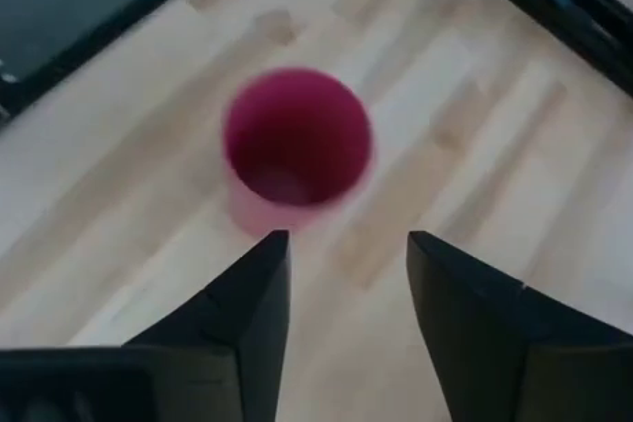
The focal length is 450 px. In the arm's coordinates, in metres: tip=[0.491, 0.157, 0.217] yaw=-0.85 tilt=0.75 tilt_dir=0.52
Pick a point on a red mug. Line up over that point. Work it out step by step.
Red mug: pixel (299, 142)
Going straight down, the gripper lands at: (273, 313)
Offset right in the image ≈ 0.009 m
Offset up in the image ≈ 0.108 m
Image right, in the arm's axes = (cos(yaw), sin(yaw)) = (cos(-0.85), sin(-0.85)) = (0.660, -0.751)
Image up, in the arm's axes = (-sin(yaw), cos(yaw)) = (0.751, 0.660)
Move = offset right × image right + offset up × image up = 0.009 × (0.660, -0.751) + 0.108 × (0.751, 0.660) = (0.087, 0.065) m
Target = tip + move = (0.491, 0.157) + (0.087, 0.065) = (0.578, 0.222) m
Distance to move = √(0.087² + 0.065²) = 0.109 m
Lined up already (within 0.02 m)? 0.109 ≥ 0.02, so no
